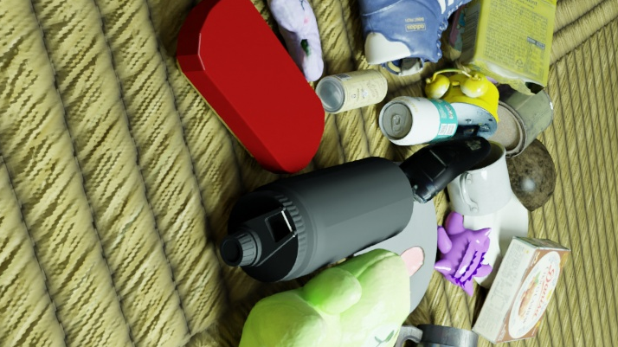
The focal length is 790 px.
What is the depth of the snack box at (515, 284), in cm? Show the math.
Edge pixels: (543, 239), (499, 342)
Physical span ≈ 15.9 cm
Span in pixels = √((543 − 499)² + (342 − 239)²) = 112 px
Depth = focal length × physical span / span in pixels = 790 × 15.9 / 112 = 112.2 cm
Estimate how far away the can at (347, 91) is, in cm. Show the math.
Edge pixels: (317, 95), (387, 83)
Physical span ≈ 7.3 cm
Span in pixels = √((387 − 317)² + (95 − 83)²) = 71 px
Depth = focal length × physical span / span in pixels = 790 × 7.3 / 71 = 81.2 cm
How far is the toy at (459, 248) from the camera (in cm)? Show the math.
Edge pixels: (461, 215), (461, 288)
Physical span ≈ 9.2 cm
Span in pixels = 288 − 215 = 73 px
Depth = focal length × physical span / span in pixels = 790 × 9.2 / 73 = 99.6 cm
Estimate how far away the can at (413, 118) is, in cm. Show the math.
Edge pixels: (378, 121), (457, 121)
Physical span ≈ 9.1 cm
Span in pixels = 457 − 378 = 79 px
Depth = focal length × physical span / span in pixels = 790 × 9.1 / 79 = 91.0 cm
